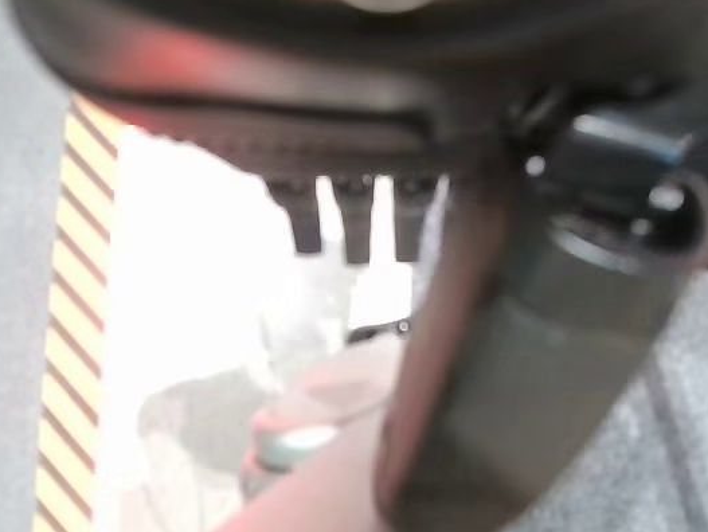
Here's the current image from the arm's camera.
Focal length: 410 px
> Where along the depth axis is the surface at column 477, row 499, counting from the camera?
Around 8.3 centimeters.
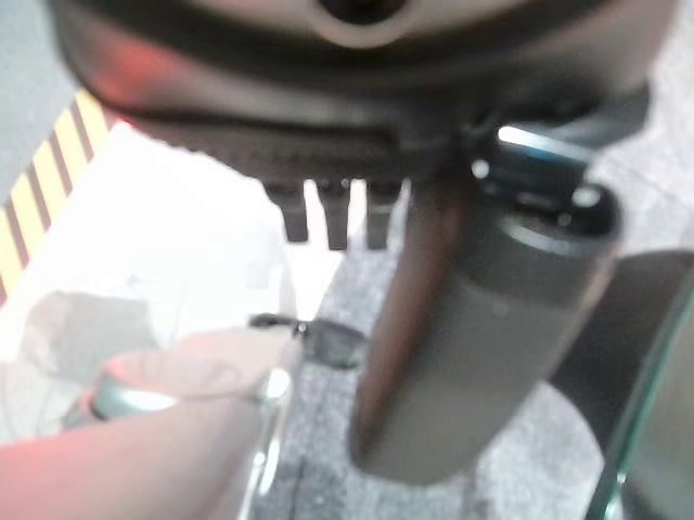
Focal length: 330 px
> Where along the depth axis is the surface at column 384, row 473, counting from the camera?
Around 9.2 centimeters.
